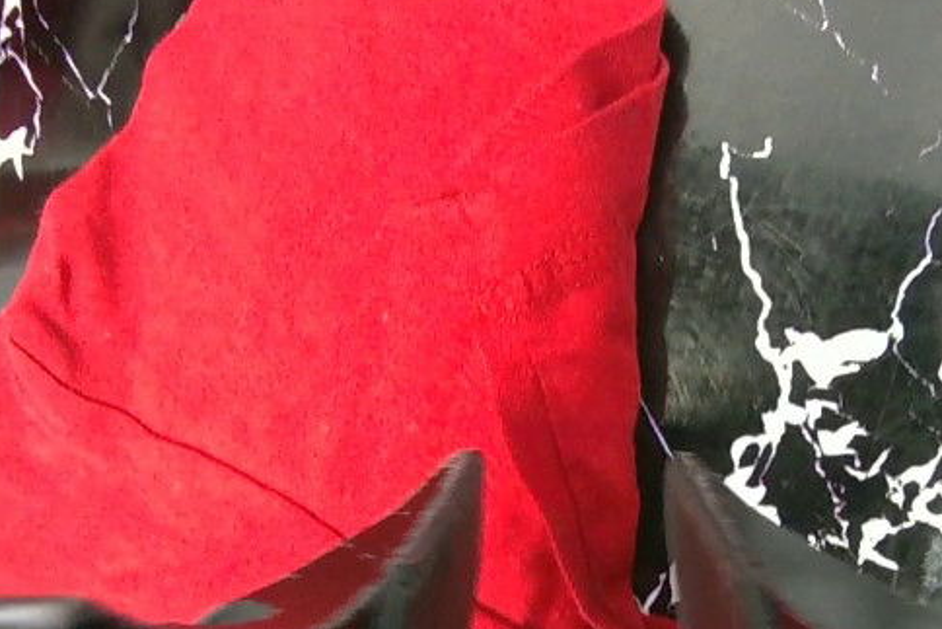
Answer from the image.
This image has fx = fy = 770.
Input: Compute the distance along the gripper's forward axis from the finger tips to the red cloth at x=343, y=261.
Output: 2.4 inches
Input: Would you need to slide right to line up with the red cloth at x=343, y=261?
Output: no
